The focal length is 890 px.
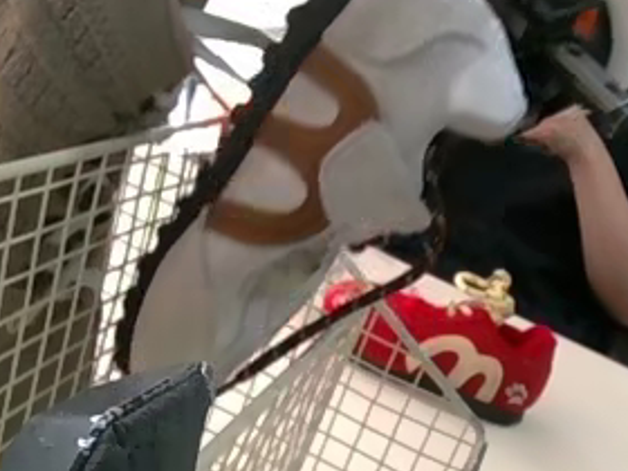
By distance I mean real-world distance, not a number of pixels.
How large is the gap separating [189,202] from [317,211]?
37mm

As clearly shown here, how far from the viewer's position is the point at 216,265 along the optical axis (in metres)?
0.27

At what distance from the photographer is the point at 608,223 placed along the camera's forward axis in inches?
42.95

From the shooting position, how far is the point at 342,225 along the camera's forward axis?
0.879ft

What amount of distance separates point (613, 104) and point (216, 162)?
133 millimetres

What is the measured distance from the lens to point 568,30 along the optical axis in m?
0.30

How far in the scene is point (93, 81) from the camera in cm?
25.8

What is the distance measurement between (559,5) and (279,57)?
0.337ft

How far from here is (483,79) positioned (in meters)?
0.26

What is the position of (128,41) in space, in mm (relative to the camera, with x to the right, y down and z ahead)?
(-50, -52, 255)

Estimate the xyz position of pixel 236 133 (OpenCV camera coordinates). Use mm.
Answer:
(-22, -29, 264)

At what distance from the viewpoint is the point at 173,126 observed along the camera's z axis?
28.1 centimetres

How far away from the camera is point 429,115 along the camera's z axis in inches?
10.10

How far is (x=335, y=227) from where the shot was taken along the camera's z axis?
268mm

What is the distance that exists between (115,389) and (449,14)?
0.19m

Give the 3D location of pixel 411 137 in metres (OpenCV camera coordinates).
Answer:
(0.029, -0.028, 0.258)
